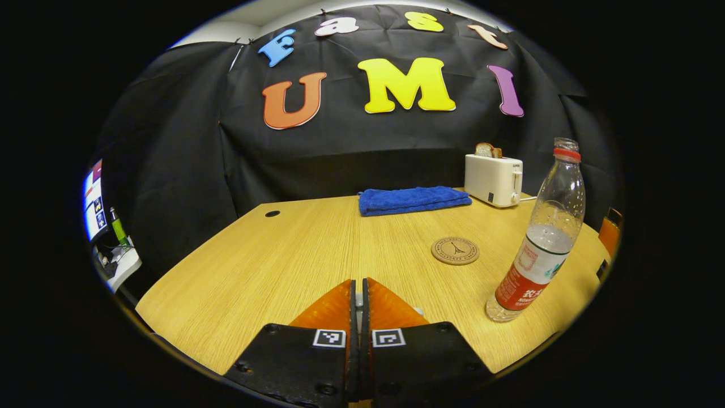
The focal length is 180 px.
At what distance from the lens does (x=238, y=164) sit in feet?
2.303

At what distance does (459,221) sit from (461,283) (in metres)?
0.234

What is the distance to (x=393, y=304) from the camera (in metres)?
0.103

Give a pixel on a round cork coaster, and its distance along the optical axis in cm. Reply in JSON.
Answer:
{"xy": [455, 250], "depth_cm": 28.5}

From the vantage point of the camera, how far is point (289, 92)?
1.923ft

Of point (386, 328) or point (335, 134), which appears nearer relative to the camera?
point (386, 328)

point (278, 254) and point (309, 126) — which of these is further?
point (309, 126)

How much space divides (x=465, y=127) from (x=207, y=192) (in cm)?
113.7

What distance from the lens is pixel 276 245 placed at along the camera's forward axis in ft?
1.191

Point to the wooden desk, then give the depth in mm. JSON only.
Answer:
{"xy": [272, 266], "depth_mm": 286}

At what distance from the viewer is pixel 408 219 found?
0.452 metres

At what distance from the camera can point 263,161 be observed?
677 millimetres

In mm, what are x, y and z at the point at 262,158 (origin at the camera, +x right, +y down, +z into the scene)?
(-426, -243, 674)

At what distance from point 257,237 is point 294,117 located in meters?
0.549

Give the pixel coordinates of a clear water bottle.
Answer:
[541, 238]

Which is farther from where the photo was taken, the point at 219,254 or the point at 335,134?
the point at 335,134

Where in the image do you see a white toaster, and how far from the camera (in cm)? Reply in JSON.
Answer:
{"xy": [494, 179], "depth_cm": 41.0}

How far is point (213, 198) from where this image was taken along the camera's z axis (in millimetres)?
638

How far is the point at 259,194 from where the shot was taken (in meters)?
0.751

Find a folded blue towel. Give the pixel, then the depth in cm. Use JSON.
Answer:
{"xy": [412, 200], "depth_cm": 51.3}

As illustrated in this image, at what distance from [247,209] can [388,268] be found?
0.792 metres

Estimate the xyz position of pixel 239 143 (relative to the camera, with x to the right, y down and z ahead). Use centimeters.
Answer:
(-56.6, -34.6, 65.6)
